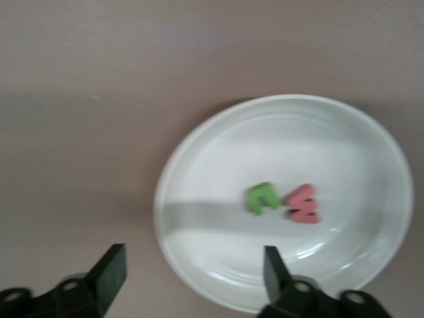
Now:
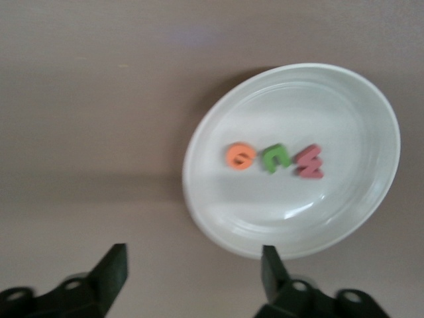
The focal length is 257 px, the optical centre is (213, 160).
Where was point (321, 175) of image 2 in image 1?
[318, 220]
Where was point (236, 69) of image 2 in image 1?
[217, 98]
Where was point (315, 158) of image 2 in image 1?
[310, 199]
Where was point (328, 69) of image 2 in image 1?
[318, 101]
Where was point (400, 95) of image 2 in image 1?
[410, 132]
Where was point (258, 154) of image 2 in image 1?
[242, 193]
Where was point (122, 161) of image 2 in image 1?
[98, 192]
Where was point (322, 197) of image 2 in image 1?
[320, 244]
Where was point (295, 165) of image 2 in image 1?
[285, 207]
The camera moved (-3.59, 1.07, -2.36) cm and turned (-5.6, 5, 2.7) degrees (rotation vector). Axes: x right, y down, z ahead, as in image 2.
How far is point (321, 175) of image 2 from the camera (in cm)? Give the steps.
Same point in image 1: (318, 220)
Lens distortion: small
With the camera's turn undone = (318, 220) rotated by (5.6, -5, -2.7) degrees = (293, 188)
Shift in x = 293 - 321 = -28 px
Pixels from centre = 293 - 213 = 80 px
Depth = (focal length · move right - pixels from centre · move ahead) / shift = (257 · (-3.59) - 80 · (-2.36)) / (-28) = (-922.63 - (-188.8)) / (-28) = -733.83 / (-28) = 26.2 cm
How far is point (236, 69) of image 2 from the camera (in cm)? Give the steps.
Same point in image 1: (217, 98)
Lens distortion: small
With the camera's turn undone = (217, 98) rotated by (5.6, -5, -2.7) degrees = (191, 71)
Shift in x = 191 - 236 = -45 px
Pixels from centre = 191 - 213 = -22 px
Depth = (focal length · move right - pixels from centre · move ahead) / shift = (257 · (-3.59) - (-22) · (-2.36)) / (-45) = (-922.63 - 51.92) / (-45) = -974.55 / (-45) = 21.7 cm
